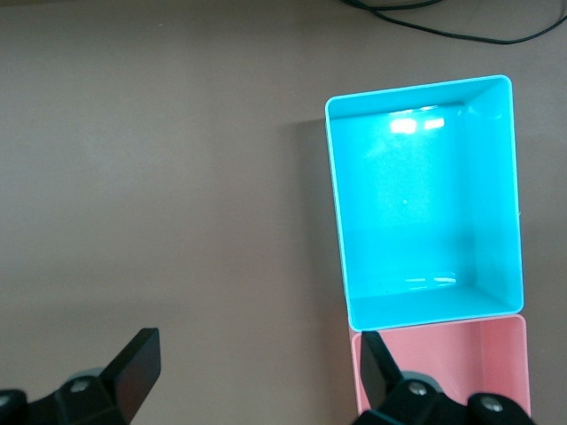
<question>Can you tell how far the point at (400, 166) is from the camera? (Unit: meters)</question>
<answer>Roughly 0.544 m</answer>
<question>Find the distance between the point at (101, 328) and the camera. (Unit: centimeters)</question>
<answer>Roughly 58.0 cm</answer>
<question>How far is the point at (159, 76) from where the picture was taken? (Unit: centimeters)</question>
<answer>Roughly 53.8 cm</answer>
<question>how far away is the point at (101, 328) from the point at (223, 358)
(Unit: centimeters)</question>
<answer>Roughly 21.5 cm</answer>
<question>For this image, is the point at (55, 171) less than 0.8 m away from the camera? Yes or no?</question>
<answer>Yes</answer>
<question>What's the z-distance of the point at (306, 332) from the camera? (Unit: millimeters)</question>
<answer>Roughly 574 mm</answer>
